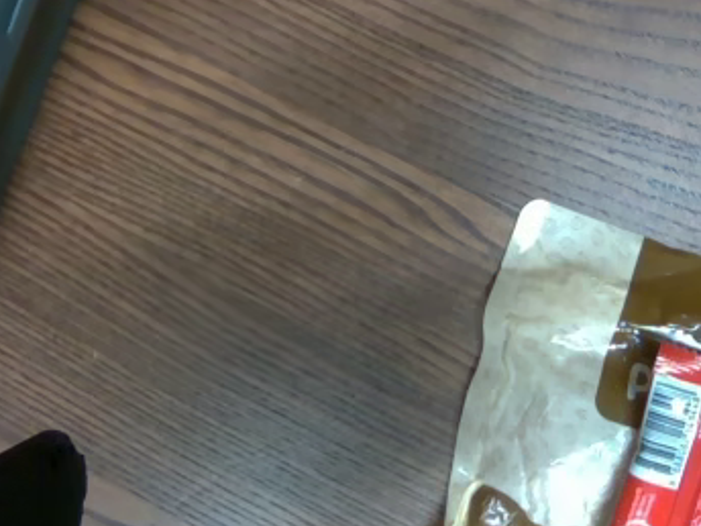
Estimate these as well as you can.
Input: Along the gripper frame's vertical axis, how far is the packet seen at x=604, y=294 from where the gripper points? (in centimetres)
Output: Move 5.1 centimetres down.
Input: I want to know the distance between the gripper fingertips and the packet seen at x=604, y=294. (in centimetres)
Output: 15.7 centimetres from the fingertips.
